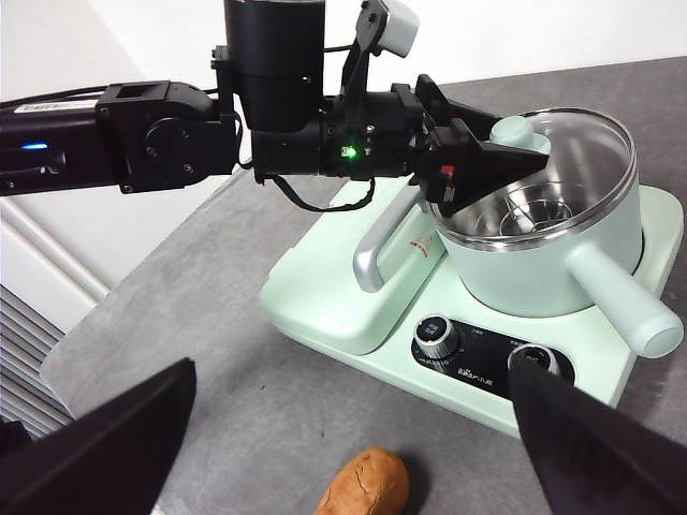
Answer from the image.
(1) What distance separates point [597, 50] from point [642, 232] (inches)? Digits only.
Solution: 16.7
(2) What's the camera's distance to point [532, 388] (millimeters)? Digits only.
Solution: 106
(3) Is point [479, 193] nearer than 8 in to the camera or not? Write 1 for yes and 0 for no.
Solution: 0
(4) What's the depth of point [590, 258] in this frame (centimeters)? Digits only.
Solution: 33.1
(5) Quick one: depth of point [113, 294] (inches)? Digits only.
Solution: 34.7
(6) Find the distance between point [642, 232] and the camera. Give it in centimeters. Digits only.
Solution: 40.4
